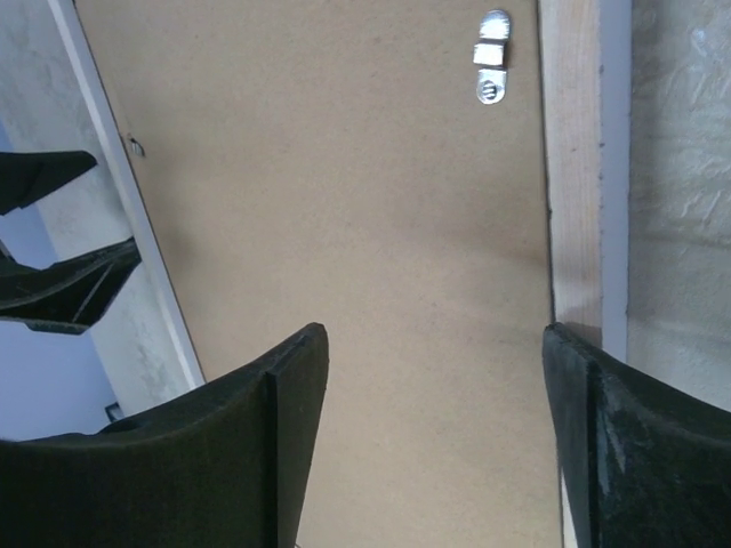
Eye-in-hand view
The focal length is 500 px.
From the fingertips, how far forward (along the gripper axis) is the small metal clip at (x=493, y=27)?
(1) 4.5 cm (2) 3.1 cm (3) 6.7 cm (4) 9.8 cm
(3)
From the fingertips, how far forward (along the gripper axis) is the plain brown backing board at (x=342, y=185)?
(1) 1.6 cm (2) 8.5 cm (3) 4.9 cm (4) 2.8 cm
(2)
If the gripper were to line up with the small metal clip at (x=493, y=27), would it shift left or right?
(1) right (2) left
(1)
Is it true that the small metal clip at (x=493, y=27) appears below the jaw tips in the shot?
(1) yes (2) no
(2)
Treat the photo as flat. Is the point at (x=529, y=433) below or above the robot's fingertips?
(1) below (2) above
(1)
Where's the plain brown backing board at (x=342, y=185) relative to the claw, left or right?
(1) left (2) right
(1)
